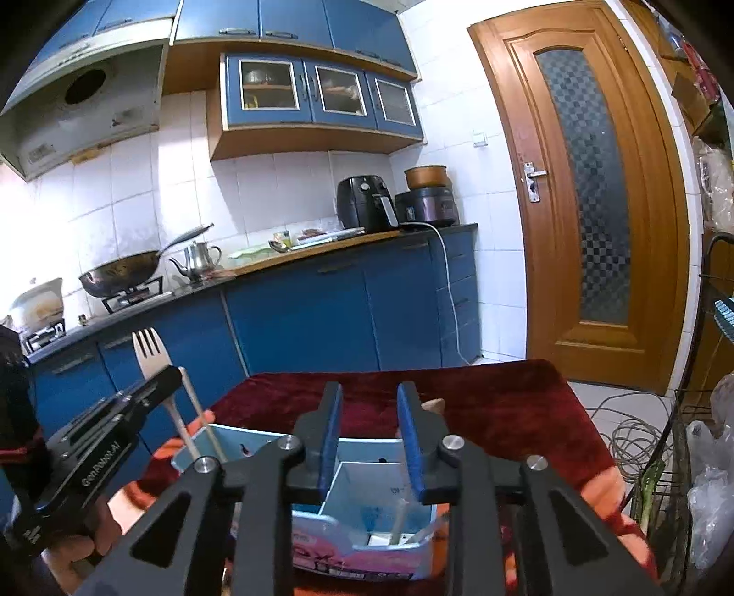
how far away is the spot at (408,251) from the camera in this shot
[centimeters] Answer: approximately 108.1cm
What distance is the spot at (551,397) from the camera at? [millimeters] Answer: approximately 300mm
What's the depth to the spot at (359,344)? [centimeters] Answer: approximately 97.5cm
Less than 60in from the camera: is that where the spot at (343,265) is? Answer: yes
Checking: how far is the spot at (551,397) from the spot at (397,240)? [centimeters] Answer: approximately 82.7cm
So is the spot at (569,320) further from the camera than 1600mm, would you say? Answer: no
